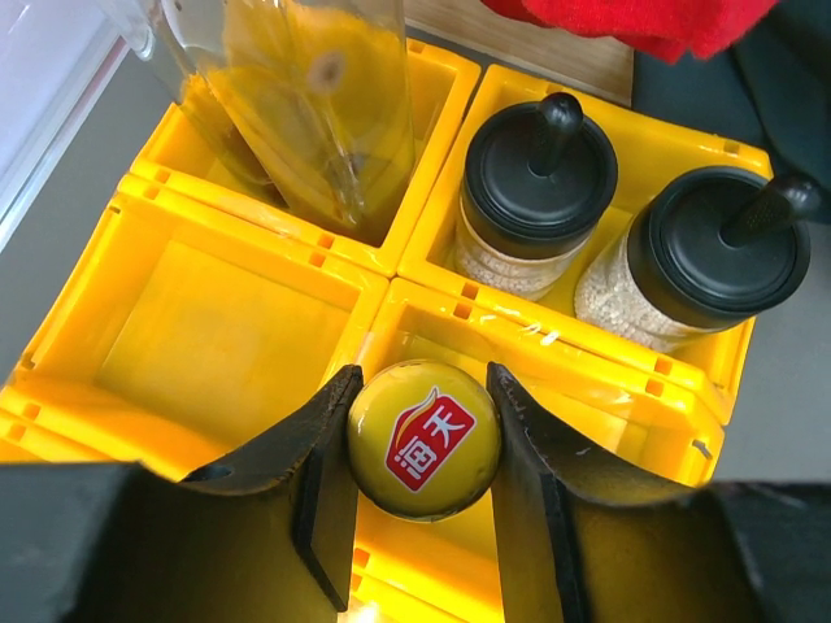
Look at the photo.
so is the yellow tray at pixel (656, 149) left of the tool tip or what
Answer yes or no.
no
How far past the fingertips, in the pointing direction, is the yellow tray at pixel (656, 149)? Round it.
14cm
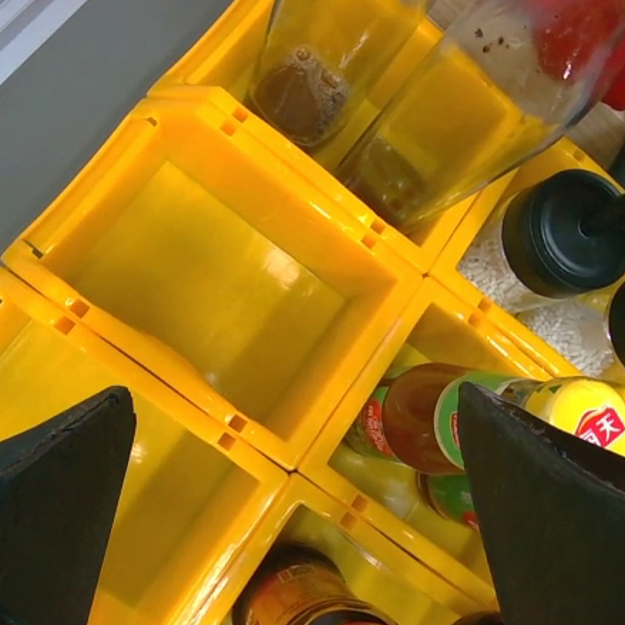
so is the jar lid at pixel (571, 225) left of the tool tip or what
Answer yes or no.
no
How far past the fingertips, in the pointing direction, is the yellow tray at pixel (12, 360)? Round it.
10cm
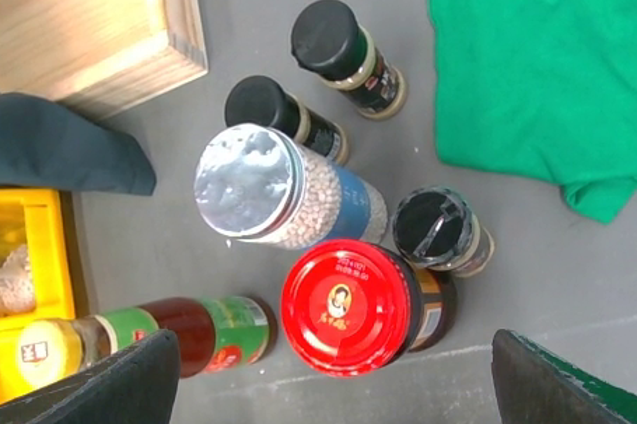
How far past the fingertips, in the pointing direction, is the jar lid at pixel (346, 293)? Round it.
8cm
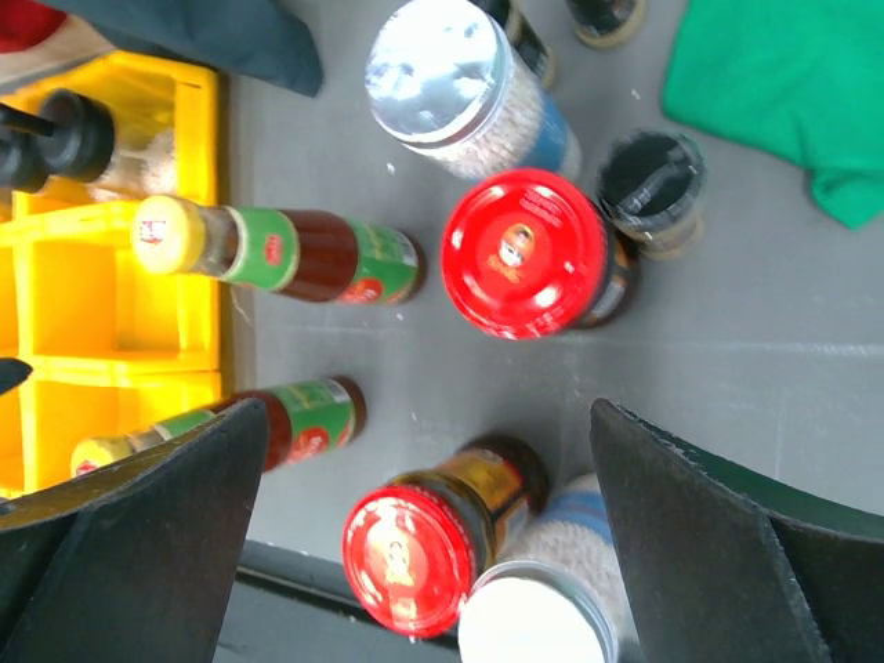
How far past the fingertips, in the pointing direction, is the jar lid at pixel (526, 254)? Round it.
8cm
